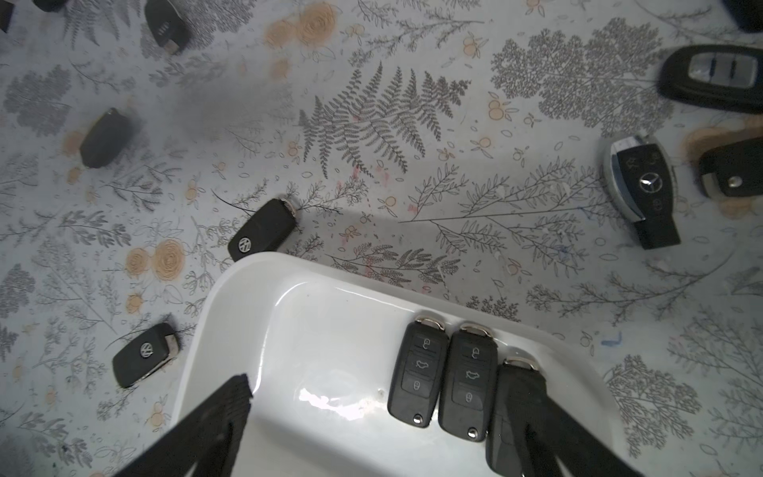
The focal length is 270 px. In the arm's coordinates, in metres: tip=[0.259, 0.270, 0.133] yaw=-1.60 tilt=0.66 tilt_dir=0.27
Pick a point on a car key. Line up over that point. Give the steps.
Car key: at (473, 351)
Spot straight below the gripper: (410, 338)
Error right in the picture: about 0.042 m
Error up in the picture: about -0.007 m
Picture right, in the arm's axes = (cos(yaw), sin(yaw)) = (cos(-1.60), sin(-1.60)) = (-0.029, -1.000)
Picture up, in the arm's axes = (-sin(yaw), cos(yaw)) = (1.000, -0.029)
Move = error right * picture right + error up * picture up = 0.042 * (-0.029, -1.000) + (-0.007) * (1.000, -0.029) = (-0.008, -0.042) m
New position = tip + move = (0.259, 0.270) + (-0.008, -0.042) = (0.251, 0.228) m
Distance to move = sqrt((-0.008)^2 + (-0.042)^2) = 0.043 m
Lined up already (within 0.02 m)? 0.043 >= 0.02, so no
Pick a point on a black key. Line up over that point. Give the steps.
Black key: at (417, 376)
Spot straight below the gripper: (410, 338)
Error right in the picture: about 0.004 m
Error up in the picture: about -0.024 m
Picture right, in the arm's axes = (cos(yaw), sin(yaw)) = (cos(-1.60), sin(-1.60)) = (-0.029, -1.000)
Picture up, in the arm's axes = (-sin(yaw), cos(yaw)) = (1.000, -0.029)
Move = error right * picture right + error up * picture up = 0.004 * (-0.029, -1.000) + (-0.024) * (1.000, -0.029) = (-0.024, -0.003) m
New position = tip + move = (0.259, 0.270) + (-0.024, -0.003) = (0.235, 0.267) m
Distance to move = sqrt((-0.024)^2 + (-0.003)^2) = 0.024 m
Lined up already (within 0.02 m)? 0.024 >= 0.02, so no
